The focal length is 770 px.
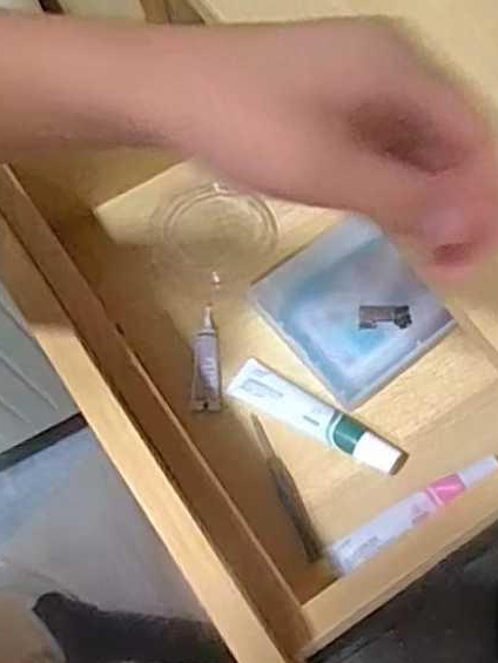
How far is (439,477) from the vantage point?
1.492ft

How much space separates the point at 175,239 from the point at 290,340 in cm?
11.7

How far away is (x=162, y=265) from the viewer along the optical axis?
551 mm

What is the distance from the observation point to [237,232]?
55.8cm

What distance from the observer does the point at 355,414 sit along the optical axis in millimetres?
484

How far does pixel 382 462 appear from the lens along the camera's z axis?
454 mm

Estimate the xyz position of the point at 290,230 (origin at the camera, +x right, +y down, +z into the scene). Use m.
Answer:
(0.032, -0.068, 0.553)

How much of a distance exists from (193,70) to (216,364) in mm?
268

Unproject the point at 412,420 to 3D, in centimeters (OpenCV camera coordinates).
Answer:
(10.5, 5.8, 47.9)

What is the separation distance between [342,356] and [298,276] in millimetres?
65

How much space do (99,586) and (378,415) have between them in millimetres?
232

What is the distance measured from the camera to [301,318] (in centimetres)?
51.2

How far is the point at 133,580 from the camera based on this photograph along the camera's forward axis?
0.54 meters

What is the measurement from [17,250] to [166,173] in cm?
18.2

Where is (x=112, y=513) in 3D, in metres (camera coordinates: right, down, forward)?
(-0.097, 0.135, 0.574)

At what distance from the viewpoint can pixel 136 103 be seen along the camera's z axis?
266 millimetres

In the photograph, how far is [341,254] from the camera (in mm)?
529
